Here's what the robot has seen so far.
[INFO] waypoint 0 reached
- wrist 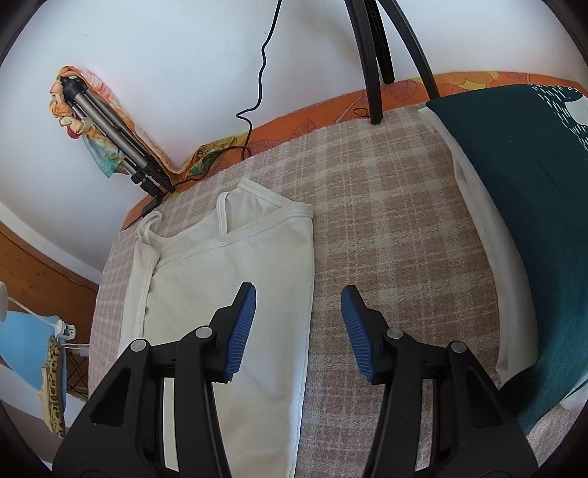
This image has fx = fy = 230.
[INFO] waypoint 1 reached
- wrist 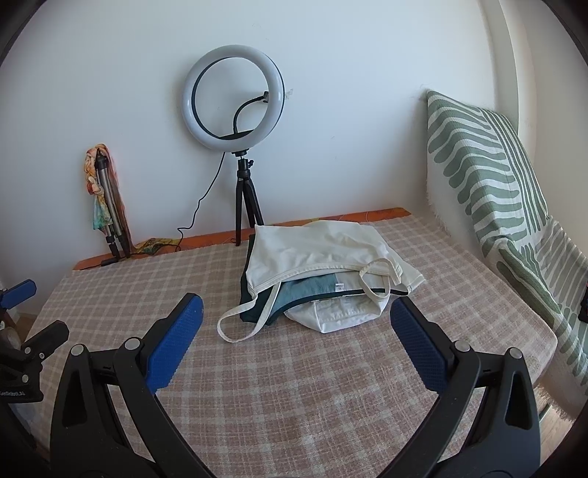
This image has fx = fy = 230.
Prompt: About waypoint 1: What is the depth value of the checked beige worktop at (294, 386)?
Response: 231 millimeters

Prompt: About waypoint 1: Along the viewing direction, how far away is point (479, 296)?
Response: 306 millimeters

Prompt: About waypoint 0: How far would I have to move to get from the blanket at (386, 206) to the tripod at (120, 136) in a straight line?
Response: 390 millimeters

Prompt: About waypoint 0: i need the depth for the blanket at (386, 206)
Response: 157 millimeters

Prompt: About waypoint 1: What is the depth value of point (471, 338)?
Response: 239 millimeters

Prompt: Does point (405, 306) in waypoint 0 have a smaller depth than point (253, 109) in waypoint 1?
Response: yes

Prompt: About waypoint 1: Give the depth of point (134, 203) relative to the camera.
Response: 530 millimeters

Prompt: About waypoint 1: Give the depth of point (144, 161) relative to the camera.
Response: 488 millimeters

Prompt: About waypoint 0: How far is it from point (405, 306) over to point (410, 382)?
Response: 76 millimeters

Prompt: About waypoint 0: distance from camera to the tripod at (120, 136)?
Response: 261 millimeters

